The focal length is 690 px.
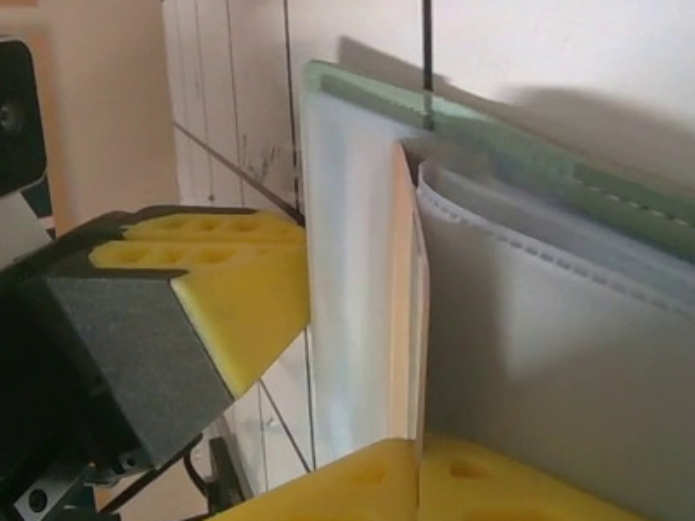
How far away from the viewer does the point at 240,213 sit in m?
0.215

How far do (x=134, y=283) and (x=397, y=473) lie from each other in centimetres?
10.8

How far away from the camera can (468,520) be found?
7.0cm

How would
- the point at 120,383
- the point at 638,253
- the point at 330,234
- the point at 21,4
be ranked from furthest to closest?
the point at 21,4 > the point at 120,383 > the point at 330,234 > the point at 638,253

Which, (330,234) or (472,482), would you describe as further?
(330,234)

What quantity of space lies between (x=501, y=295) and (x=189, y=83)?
403 mm

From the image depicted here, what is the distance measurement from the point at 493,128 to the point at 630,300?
39mm

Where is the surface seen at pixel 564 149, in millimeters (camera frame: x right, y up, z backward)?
(28, 14, -86)

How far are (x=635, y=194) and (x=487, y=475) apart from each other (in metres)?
0.036

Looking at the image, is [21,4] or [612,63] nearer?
[612,63]

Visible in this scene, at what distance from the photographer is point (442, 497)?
7.3 centimetres

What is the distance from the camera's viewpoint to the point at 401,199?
0.111 m

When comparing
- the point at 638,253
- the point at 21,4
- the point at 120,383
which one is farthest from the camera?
the point at 21,4

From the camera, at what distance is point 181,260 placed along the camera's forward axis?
181mm

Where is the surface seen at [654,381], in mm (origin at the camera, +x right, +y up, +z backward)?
(31, -12, -68)

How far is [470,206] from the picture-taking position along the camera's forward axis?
91 mm

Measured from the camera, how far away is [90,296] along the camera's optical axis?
0.175 metres

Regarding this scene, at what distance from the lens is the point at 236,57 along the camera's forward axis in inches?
11.52

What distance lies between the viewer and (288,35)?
20.9cm

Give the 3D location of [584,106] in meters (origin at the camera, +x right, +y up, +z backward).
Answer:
(0.030, 0.019, -0.082)

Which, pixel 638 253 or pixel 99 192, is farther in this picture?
pixel 99 192

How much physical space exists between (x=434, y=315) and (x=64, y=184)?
619 mm
